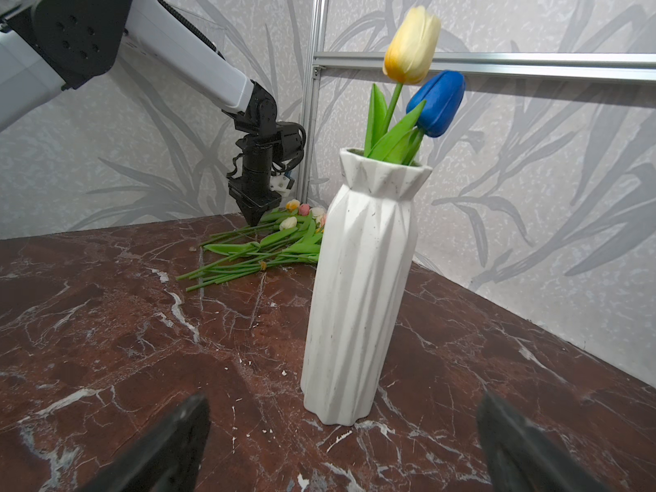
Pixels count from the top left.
> Would a small move of the gripper to the camera's left take it farther from the blue tulip near x=441, y=91?
Yes.
> To put the blue tulip near x=441, y=91 at the image centre by turning the camera, should the camera turn left or right?
Right.
